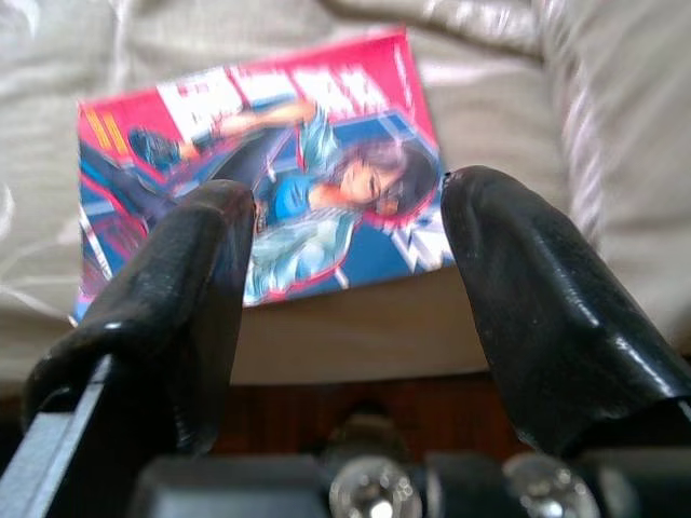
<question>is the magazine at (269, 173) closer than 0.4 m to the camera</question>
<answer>yes</answer>
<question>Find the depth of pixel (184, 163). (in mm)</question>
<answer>Pixel (184, 163) sits about 255 mm away.</answer>
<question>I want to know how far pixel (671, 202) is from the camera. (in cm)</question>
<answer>Maybe 16.0 cm.</answer>
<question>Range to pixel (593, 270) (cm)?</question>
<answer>Somewhere near 6.1 cm.</answer>
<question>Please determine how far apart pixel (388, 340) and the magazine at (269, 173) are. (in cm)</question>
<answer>approx 11.7 cm</answer>
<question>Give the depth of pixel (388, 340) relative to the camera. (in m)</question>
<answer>Maybe 0.244 m.</answer>
